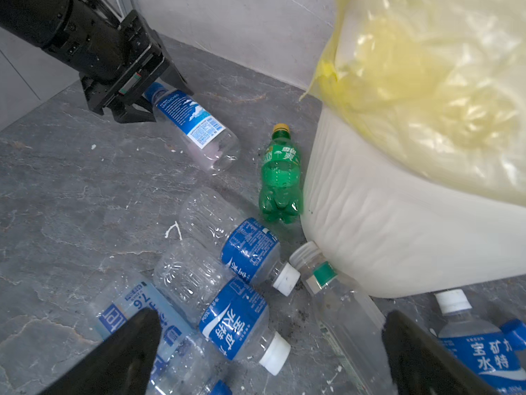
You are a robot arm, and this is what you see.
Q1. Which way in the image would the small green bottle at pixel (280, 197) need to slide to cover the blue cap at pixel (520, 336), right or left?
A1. Right

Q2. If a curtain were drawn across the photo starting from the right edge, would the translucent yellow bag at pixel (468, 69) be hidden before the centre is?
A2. Yes

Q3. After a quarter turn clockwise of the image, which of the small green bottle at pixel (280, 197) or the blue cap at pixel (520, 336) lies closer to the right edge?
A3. The small green bottle

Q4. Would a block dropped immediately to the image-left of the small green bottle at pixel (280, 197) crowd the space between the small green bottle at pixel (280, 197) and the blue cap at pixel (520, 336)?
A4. No

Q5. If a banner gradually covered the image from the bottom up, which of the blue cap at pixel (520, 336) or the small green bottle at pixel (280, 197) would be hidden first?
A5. The blue cap

